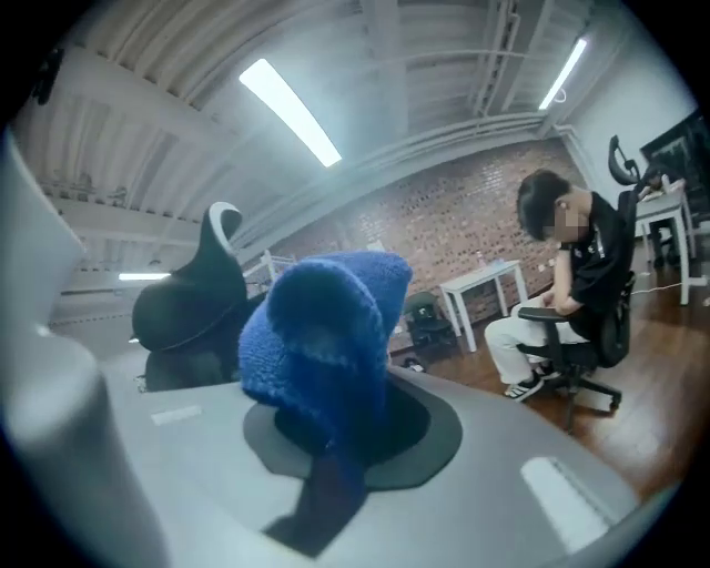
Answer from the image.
The range from the camera to the surface at <255, 163> is one hundred forty-one centimetres.
Between the surface at <281, 253> and the surface at <260, 224>, the nearer to the camera turns out to be the surface at <260, 224>.
The distance between the lens and the surface at <425, 280> is two hundred seven centimetres.
The estimated distance from the surface at <237, 181> to the surface at <260, 224> is seventy-one centimetres.
The surface at <425, 280> lies at a distance from the surface at <255, 163> of about two hundred forty-two centimetres.
